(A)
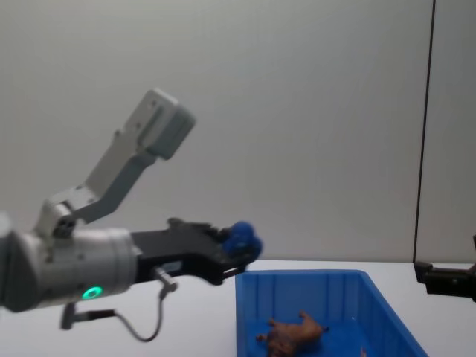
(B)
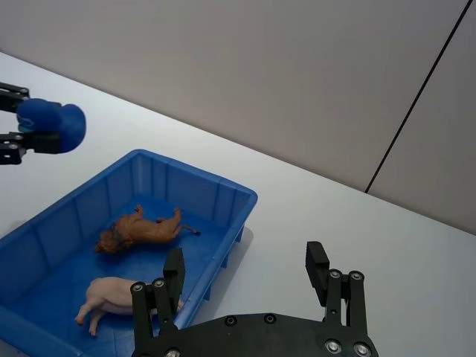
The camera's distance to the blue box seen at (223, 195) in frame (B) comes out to thirty-seven centimetres.
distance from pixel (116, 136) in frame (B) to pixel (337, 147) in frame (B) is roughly forty centimetres
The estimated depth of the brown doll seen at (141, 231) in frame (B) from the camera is thirty-three centimetres.
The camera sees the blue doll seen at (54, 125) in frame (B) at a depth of twenty-three centimetres.
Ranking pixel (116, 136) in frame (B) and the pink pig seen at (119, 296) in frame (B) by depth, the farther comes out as pixel (116, 136) in frame (B).
